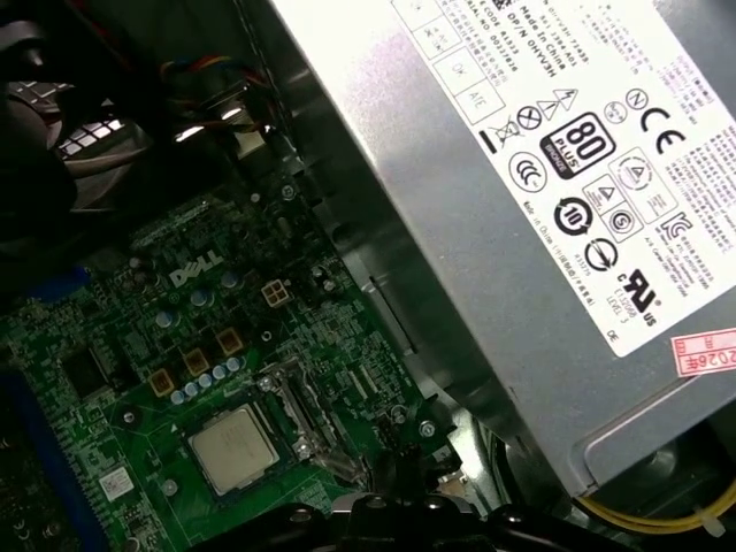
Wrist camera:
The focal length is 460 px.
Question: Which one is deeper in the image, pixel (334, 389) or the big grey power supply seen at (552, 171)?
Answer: pixel (334, 389)

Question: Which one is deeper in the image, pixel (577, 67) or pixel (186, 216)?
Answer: pixel (186, 216)

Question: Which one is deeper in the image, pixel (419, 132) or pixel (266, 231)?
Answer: pixel (266, 231)

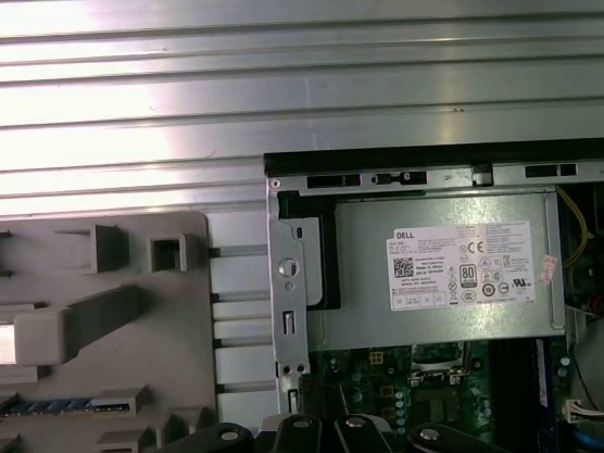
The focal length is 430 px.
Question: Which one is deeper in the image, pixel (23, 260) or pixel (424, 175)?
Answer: pixel (23, 260)

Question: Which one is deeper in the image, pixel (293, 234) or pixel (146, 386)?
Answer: pixel (146, 386)

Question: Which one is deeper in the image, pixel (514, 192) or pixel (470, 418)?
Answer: pixel (470, 418)

